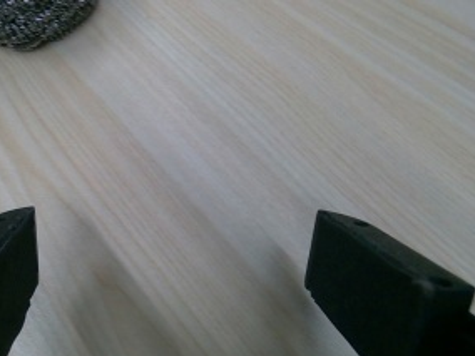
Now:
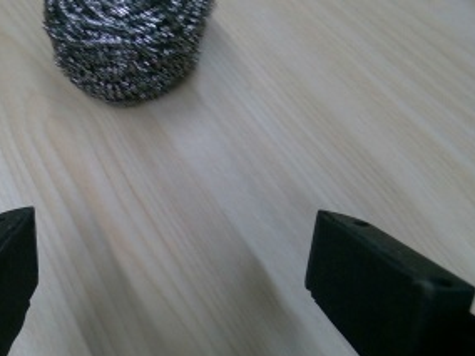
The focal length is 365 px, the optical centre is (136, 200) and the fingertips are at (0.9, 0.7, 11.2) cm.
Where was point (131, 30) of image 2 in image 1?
out of view
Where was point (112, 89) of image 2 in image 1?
[11, 30]
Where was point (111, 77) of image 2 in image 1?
[4, 16]
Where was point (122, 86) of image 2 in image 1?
[19, 24]
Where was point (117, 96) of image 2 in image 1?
[20, 38]
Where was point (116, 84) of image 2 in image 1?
[12, 23]
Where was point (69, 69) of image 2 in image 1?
out of view
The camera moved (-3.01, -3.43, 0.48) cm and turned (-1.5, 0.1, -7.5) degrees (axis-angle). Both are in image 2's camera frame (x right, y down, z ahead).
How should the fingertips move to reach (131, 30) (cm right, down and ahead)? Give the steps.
Same point in image 1: out of view, so can't triangulate
Estimated depth ≈ 11.1 cm
Right of the camera = (x − centre x) × depth / focal length = (131 − 136) × 11.1 / 365 = -0.2 cm
Down from the camera = (y − centre y) × depth / focal length = (30 − 200) × 11.1 / 365 = -5.2 cm
Offset = (right, down, depth) − fingertips = (-0.2, -5.2, 11.1) − (0.9, 0.7, 11.2) = (-1.1, -5.9, -0.1) cm
Would the fingertips close on that exact spot? no
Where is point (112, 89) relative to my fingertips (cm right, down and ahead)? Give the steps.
Same point in image 1: (11, 30)
Lens distortion: small
Corrected for the turn = (11, 30) rotated by (1.5, -0.1, 7.5) degrees = (33, 3)
Disparity in y = 3 − 89 = -86 px
Pixels from centre = 3 − 200 = -197 px
Depth = (focal length × move down − pixels from centre × move ahead) / disparity = (365 × (-3.43) − (-197) × 0.48) / (-86) = (-1251.95 − (-94.56)) / (-86) = -1157.39 / (-86) = 13.5 cm
Right of the camera = (x − centre x) × depth / focal length = (112 − 136) × 13.5 / 365 = -0.9 cm
Down from the camera = (y − centre y) × depth / focal length = (89 − 200) × 13.5 / 365 = -4.1 cm
Offset = (right, down, depth) − fingertips = (-0.9, -4.1, 13.5) − (0.9, 0.7, 11.2) = (-1.8, -4.8, 2.3) cm
Would the fingertips close on that exact spot? no
